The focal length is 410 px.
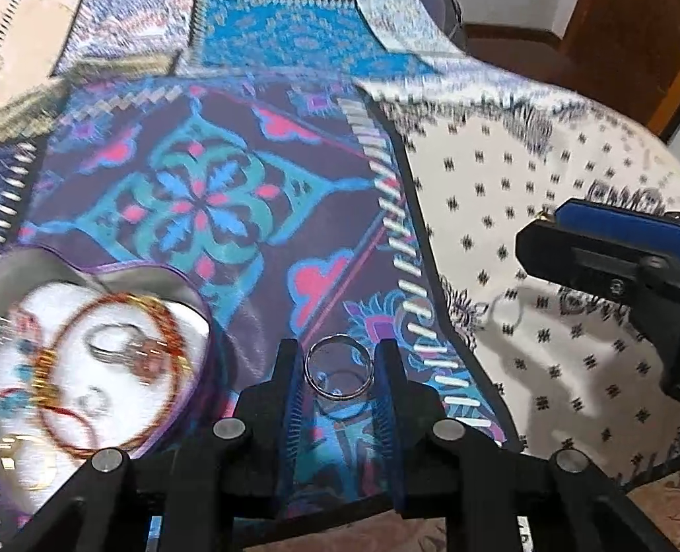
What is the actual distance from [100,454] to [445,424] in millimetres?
73

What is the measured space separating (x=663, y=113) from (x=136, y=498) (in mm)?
1288

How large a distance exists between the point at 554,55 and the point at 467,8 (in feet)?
1.881

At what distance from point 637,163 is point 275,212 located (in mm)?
232

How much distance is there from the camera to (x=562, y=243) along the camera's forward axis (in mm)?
111

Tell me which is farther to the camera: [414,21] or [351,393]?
[414,21]

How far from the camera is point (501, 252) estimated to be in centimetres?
20.5

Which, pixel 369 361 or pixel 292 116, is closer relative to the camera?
pixel 369 361

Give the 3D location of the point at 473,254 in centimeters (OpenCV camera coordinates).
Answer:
(6.9, -1.1, 20.2)

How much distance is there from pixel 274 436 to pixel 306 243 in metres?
0.108

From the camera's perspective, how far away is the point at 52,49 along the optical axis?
1.121 feet

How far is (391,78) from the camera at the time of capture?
13.81 inches

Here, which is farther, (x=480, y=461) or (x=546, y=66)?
(x=546, y=66)

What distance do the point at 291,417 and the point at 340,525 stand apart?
6.2 cm

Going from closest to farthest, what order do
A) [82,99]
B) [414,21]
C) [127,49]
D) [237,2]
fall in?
1. [82,99]
2. [127,49]
3. [237,2]
4. [414,21]

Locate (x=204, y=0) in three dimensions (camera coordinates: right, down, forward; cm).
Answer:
(-17.6, -35.2, 41.3)

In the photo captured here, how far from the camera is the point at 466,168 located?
21.7 cm

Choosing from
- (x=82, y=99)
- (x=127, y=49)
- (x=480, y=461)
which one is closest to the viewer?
(x=480, y=461)

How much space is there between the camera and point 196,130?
0.631 ft

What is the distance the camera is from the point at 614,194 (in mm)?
204

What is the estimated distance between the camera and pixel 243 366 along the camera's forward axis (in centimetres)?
15.3

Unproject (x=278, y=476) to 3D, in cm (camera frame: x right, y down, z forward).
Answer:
(-1.2, 4.0, 7.3)

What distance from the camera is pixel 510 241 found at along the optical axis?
0.208 metres
